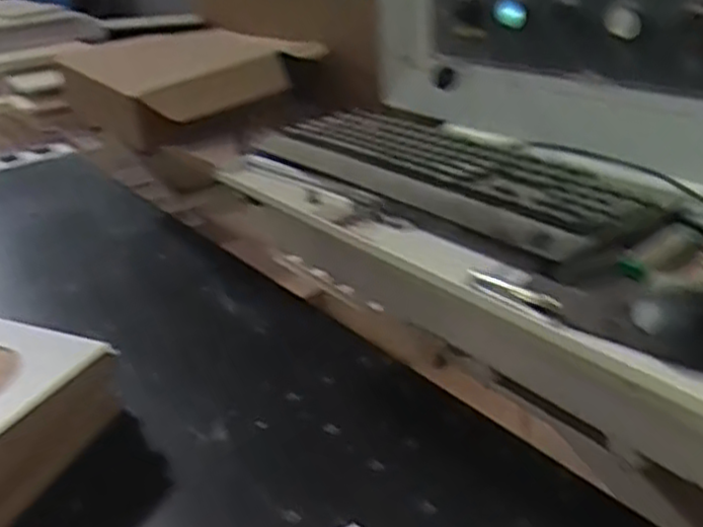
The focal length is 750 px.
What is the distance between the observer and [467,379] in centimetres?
153.0

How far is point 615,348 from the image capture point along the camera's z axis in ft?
1.48

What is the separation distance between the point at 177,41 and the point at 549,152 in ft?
3.28

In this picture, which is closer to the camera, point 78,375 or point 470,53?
point 78,375

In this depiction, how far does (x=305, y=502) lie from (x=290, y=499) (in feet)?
0.05

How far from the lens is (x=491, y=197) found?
0.63 m

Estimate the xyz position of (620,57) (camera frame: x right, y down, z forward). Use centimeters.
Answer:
(24.2, -18.5, 67.1)

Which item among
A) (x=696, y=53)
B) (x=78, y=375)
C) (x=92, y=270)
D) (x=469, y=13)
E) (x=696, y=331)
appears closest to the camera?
(x=696, y=331)

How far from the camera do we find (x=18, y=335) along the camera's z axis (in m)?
0.76

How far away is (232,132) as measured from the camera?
4.157 ft

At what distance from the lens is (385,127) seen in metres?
0.84

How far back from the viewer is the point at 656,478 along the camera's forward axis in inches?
41.21

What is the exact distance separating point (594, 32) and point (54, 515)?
65.8cm

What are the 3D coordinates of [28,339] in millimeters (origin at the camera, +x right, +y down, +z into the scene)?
(-326, 76, 754)

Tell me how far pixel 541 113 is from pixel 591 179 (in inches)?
5.21

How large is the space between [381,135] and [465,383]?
2.748ft

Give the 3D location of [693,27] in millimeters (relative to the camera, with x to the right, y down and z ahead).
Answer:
(274, -189, 599)

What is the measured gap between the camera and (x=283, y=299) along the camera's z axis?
0.96 meters

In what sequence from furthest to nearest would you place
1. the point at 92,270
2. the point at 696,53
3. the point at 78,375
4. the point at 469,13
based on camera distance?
the point at 92,270
the point at 469,13
the point at 78,375
the point at 696,53

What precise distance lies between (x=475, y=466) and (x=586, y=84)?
377 mm

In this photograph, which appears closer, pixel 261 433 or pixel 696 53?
pixel 696 53

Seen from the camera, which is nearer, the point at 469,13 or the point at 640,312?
the point at 640,312

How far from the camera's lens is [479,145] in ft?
2.53
